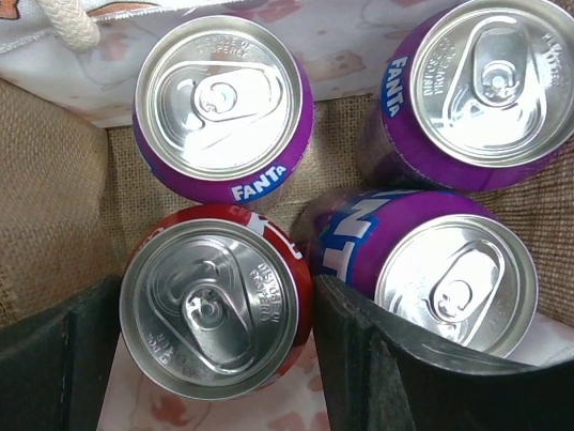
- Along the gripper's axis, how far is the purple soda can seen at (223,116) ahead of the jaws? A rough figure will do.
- 3 cm.
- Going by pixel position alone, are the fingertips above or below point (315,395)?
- Above.
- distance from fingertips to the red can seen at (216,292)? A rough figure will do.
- 3 cm.
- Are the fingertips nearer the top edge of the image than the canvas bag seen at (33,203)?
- No.
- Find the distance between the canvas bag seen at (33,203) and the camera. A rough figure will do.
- 16 cm.
